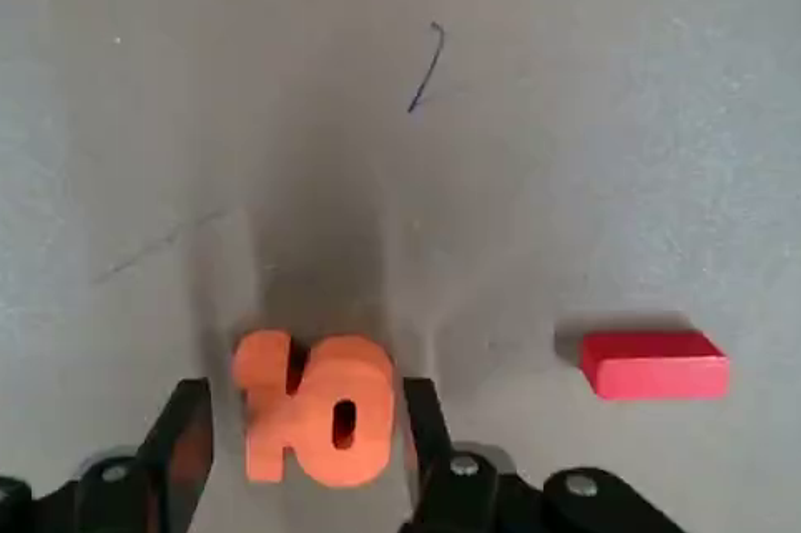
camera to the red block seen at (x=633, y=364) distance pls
About 15.5 centimeters
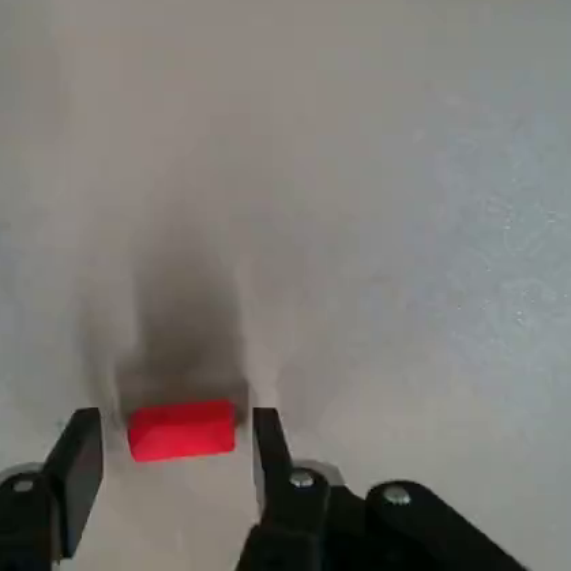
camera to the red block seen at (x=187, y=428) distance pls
About 15.8 centimeters
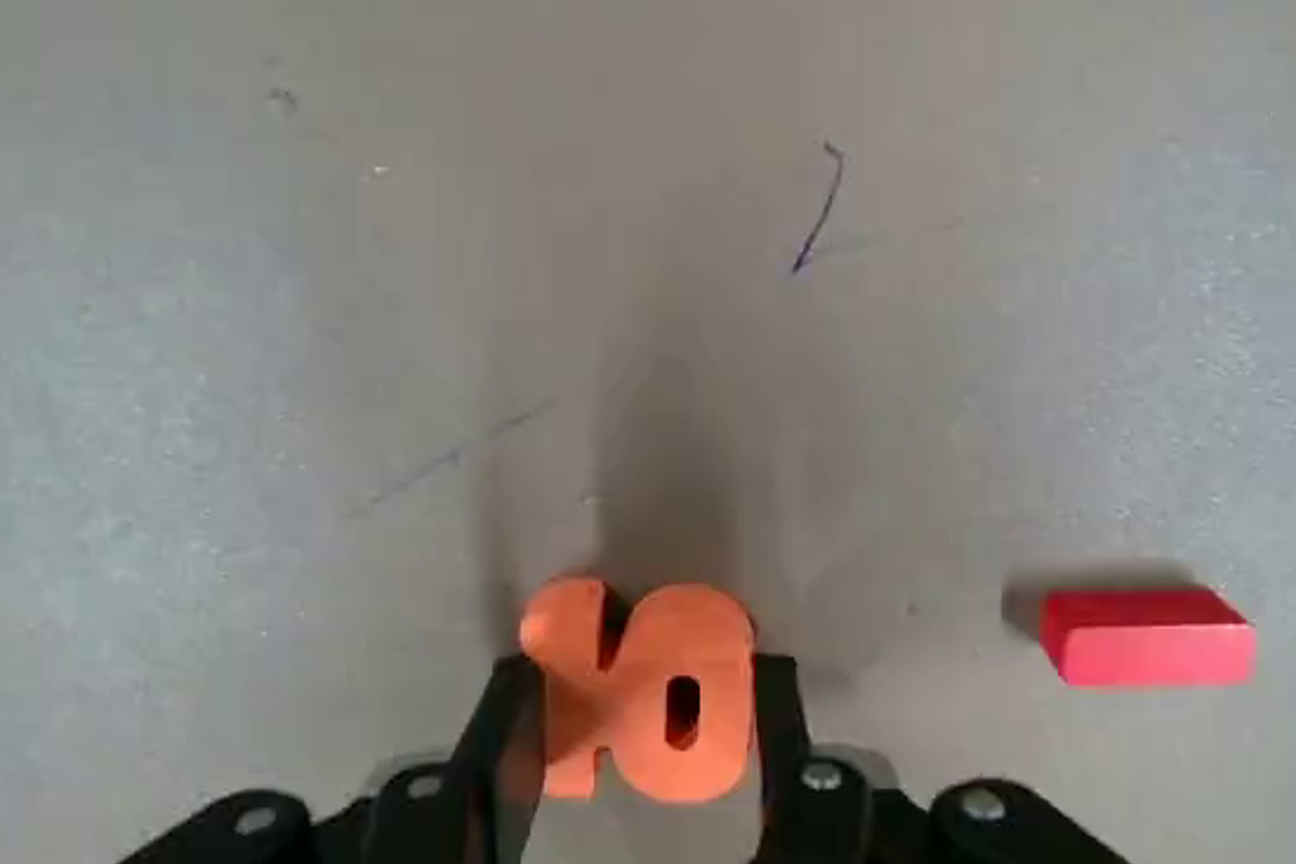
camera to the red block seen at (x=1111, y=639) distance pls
About 15.4 centimeters
